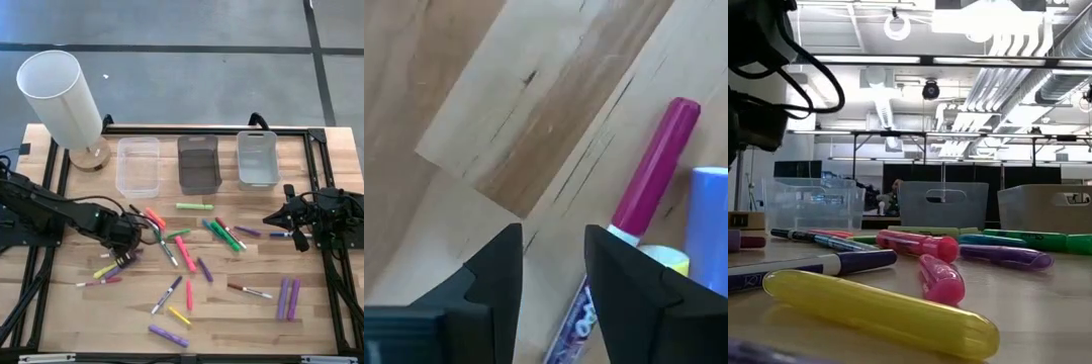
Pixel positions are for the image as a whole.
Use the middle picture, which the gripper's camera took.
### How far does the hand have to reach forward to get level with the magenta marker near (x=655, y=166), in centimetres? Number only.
0.7

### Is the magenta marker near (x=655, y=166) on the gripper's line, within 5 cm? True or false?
True

